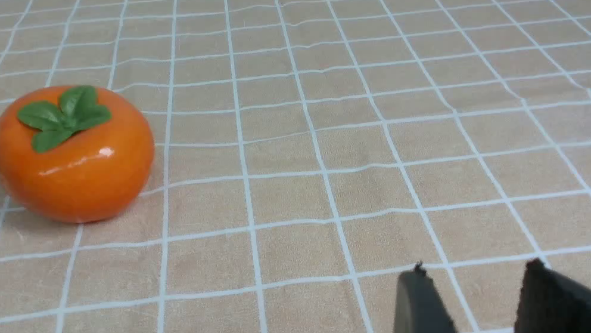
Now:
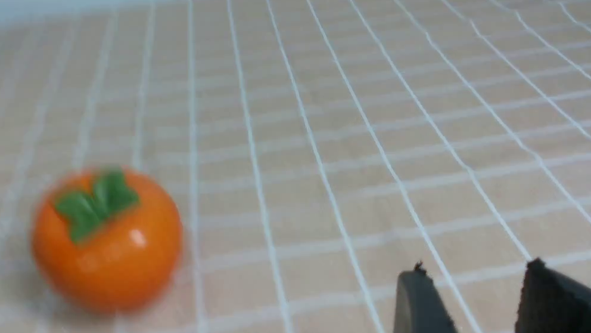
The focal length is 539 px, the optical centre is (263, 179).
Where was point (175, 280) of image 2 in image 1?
[142, 198]
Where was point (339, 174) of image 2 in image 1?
[321, 106]
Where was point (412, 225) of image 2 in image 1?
[390, 160]
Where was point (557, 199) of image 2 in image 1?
[539, 141]
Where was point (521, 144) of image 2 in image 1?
[507, 88]
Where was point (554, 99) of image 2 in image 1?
[545, 47]
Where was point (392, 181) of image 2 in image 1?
[374, 117]
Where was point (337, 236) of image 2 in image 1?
[313, 164]
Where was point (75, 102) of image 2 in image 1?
[52, 23]
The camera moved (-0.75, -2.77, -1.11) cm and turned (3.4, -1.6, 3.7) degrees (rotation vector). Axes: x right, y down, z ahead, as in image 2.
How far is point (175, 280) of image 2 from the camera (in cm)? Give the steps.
Same point in image 1: (142, 198)
Lens distortion: small
Without the rotation = (142, 198) rotated by (-3.4, 1.6, -3.7) degrees = (160, 237)
Parallax in y = 237 - 280 = -43 px
Pixels from centre = 237 - 179 = 58 px
Depth = (focal length · move down - pixels from centre · move ahead) / parallax = (539 · (-2.77) - 58 · (-1.11)) / (-43) = (-1493.03 - (-64.38)) / (-43) = -1428.65 / (-43) = 33.2 cm
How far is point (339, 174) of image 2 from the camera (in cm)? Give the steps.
Same point in image 1: (321, 106)
Lens distortion: small
Without the rotation = (321, 106) rotated by (-3.4, 1.6, -3.7) degrees = (332, 134)
Parallax in y = 134 - 174 = -40 px
Pixels from centre = 134 - 179 = -45 px
Depth = (focal length · move down - pixels from centre · move ahead) / parallax = (539 · (-2.77) - (-45) · (-1.11)) / (-40) = (-1493.03 - 49.95) / (-40) = -1542.98 / (-40) = 38.6 cm
